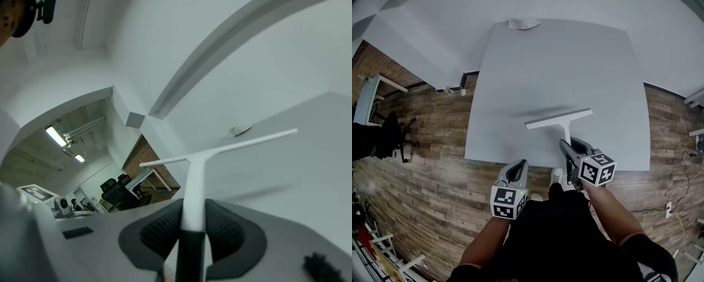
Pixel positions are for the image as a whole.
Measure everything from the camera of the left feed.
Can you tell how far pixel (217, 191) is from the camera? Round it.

15 inches.

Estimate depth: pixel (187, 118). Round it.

48 inches.

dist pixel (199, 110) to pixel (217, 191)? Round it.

34 inches.

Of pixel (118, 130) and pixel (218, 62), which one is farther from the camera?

Pixel (118, 130).

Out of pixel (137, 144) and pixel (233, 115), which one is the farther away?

Pixel (137, 144).

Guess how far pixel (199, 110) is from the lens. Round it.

42 inches.

